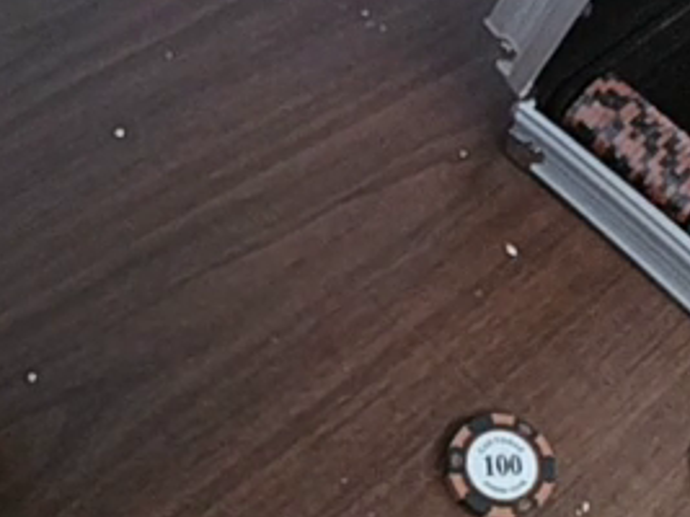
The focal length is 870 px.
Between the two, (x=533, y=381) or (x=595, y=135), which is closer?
(x=533, y=381)

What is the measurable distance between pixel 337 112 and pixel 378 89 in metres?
0.026

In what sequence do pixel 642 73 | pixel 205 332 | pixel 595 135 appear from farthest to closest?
pixel 642 73 → pixel 595 135 → pixel 205 332

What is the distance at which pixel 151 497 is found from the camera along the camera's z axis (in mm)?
291

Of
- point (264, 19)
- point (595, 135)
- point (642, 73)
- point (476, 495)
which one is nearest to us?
point (476, 495)

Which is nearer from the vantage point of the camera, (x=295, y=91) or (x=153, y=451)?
(x=153, y=451)

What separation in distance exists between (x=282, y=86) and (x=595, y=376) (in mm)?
193

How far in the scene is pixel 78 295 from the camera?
0.332 metres

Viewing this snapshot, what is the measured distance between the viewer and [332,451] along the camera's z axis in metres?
0.307

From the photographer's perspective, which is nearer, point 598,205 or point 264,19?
point 598,205

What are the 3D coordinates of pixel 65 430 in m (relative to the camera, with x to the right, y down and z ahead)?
(-0.101, 0.062, 0.300)

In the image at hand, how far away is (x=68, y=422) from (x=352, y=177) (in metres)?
0.160

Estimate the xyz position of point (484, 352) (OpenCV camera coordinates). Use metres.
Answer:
(0.055, 0.037, 0.336)

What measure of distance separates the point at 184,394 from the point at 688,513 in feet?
0.645

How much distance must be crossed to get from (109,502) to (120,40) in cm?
23.2

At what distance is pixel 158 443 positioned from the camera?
30.2 cm

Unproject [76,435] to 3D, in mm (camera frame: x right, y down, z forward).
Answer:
(-97, 64, 300)

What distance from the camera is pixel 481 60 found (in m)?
0.428

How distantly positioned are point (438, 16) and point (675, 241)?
180 millimetres

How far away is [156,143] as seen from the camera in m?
0.377

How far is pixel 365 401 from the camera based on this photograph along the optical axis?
0.320 meters

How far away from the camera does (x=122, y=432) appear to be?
11.92 inches

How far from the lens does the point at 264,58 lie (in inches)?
16.26
